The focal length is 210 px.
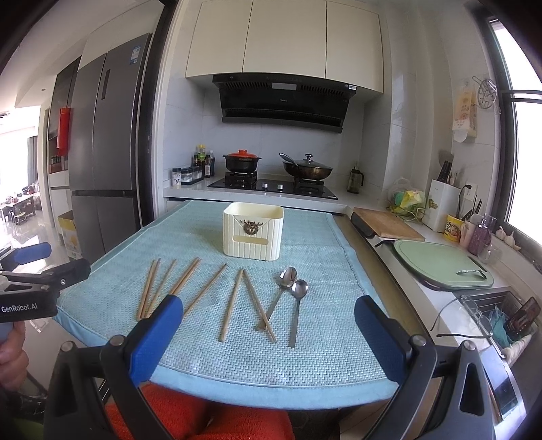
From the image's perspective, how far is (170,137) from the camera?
3.429ft

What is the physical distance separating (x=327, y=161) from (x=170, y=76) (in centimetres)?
125.4

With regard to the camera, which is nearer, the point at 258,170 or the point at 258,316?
the point at 258,316

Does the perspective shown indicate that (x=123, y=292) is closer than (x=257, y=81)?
Yes

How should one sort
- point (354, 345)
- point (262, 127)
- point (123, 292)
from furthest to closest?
point (262, 127)
point (123, 292)
point (354, 345)

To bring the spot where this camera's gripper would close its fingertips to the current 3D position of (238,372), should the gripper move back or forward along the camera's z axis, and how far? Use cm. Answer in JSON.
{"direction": "forward", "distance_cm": 13.1}

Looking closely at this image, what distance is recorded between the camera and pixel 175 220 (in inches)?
31.78

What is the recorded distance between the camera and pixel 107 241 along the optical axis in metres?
1.199

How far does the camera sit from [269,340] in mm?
327

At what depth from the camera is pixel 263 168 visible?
61.25 inches

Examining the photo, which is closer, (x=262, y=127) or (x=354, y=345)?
(x=354, y=345)

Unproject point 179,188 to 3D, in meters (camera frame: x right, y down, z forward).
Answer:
(-0.512, -0.265, 1.106)

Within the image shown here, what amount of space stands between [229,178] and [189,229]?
0.644 m

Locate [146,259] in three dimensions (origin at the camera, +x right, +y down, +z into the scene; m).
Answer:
(-0.344, 0.070, 0.516)

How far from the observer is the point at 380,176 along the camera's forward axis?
1.078 meters

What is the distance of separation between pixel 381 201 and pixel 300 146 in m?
0.742

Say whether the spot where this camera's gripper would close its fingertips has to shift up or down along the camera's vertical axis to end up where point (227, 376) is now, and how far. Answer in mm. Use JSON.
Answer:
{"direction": "down", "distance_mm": 175}

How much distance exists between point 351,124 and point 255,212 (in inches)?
49.42

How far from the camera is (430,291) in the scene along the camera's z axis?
0.351 m

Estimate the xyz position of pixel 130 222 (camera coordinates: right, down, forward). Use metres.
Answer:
(-0.865, -0.072, 1.111)

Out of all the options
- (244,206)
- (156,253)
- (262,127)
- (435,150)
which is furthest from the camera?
(262,127)

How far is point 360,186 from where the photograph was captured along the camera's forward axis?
1.380 metres

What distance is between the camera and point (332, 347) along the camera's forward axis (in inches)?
12.40

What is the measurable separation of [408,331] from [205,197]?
3.487 ft

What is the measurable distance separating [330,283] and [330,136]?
4.259ft

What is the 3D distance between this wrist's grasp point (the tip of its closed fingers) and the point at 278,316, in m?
0.285

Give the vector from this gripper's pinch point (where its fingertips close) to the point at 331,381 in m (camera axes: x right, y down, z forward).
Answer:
(0.097, 0.190, 0.120)
